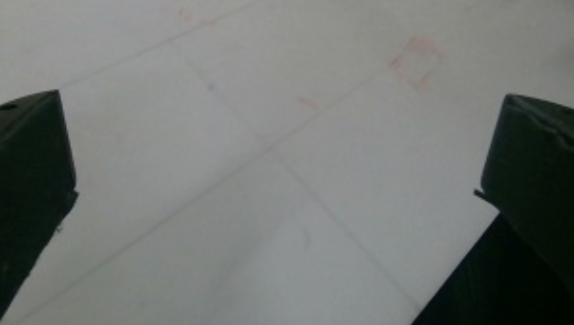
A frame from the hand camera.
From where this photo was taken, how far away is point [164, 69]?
22.9 centimetres from the camera.
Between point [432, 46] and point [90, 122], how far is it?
Close to 23.7 centimetres.
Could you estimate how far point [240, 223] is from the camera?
Roughly 19.6 centimetres.
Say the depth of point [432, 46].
About 30.3 centimetres.
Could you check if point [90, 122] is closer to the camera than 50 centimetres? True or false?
true
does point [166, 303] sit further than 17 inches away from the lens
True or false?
false
